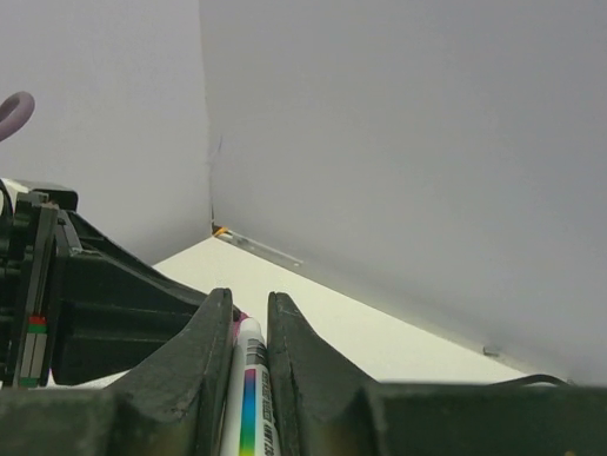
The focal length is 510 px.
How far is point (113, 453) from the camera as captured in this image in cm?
3.5

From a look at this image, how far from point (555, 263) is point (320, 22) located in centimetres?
42.7

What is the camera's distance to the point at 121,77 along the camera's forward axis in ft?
2.435

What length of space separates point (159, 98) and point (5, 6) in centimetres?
26.3

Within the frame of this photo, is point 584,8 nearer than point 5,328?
No

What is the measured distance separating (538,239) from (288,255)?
0.412 meters

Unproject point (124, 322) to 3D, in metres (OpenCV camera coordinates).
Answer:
(-0.078, 0.041, 0.214)

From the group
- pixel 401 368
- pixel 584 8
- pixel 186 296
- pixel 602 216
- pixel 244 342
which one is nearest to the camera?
pixel 244 342

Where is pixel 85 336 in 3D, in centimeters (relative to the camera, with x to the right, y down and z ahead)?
(-9.3, 4.6, 20.8)

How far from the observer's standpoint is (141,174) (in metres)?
0.828

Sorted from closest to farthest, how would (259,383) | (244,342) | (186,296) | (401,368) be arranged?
(259,383), (244,342), (186,296), (401,368)

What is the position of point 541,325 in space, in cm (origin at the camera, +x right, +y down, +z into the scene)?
(29.8, 12.3, 66.5)

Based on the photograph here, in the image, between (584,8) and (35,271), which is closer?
(35,271)

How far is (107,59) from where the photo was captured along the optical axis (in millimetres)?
715

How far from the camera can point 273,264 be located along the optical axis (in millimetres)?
862

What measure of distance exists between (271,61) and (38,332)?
64.9cm

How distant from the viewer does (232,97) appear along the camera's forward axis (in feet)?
2.796

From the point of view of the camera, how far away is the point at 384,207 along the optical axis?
2.451 ft

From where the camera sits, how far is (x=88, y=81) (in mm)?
703

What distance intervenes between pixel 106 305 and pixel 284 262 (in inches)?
26.90

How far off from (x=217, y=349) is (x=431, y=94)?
0.602 metres

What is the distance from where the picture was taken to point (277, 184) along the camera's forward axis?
2.827ft

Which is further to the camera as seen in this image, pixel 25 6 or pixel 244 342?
pixel 25 6
